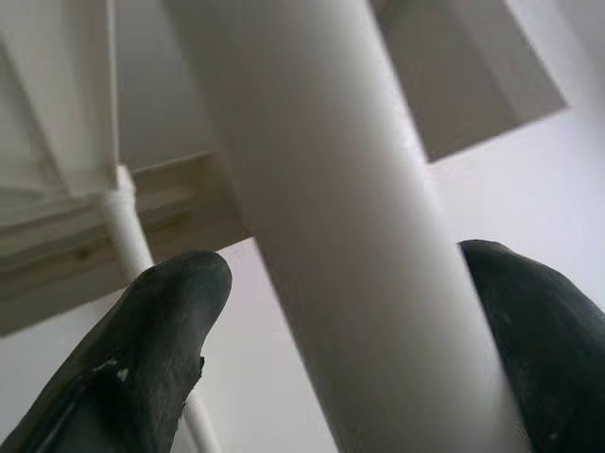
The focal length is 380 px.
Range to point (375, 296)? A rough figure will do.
Approximately 2 in.

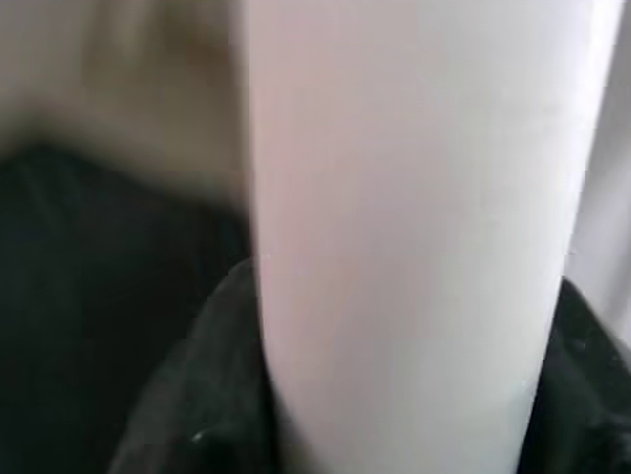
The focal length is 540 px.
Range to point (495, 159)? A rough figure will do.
Approximately 2 in.

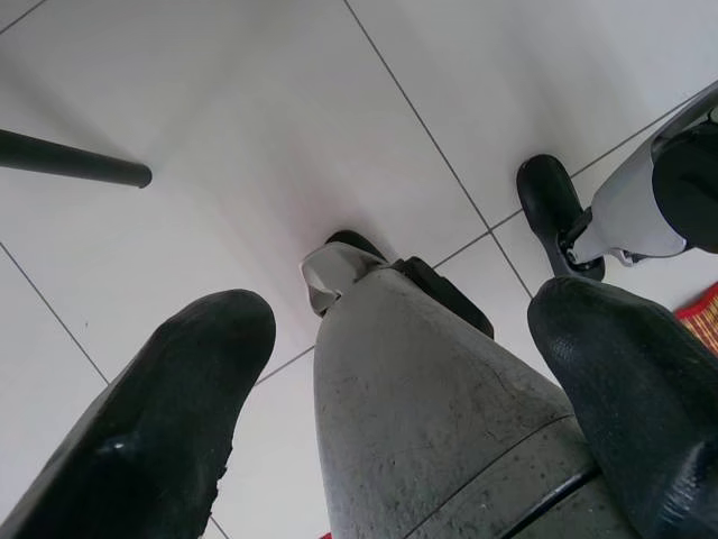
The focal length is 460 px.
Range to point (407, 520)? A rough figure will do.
Approximately 4 in.

